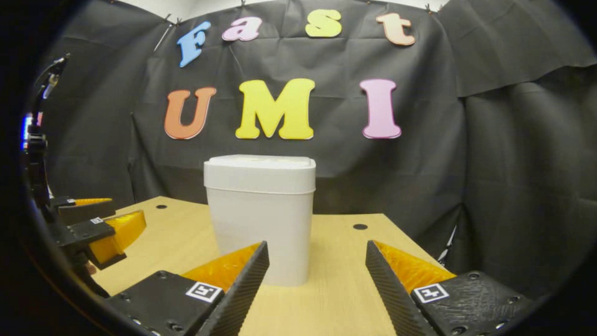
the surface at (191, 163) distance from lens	89.7 cm
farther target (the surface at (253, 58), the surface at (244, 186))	the surface at (253, 58)
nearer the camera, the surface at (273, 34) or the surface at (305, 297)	the surface at (305, 297)
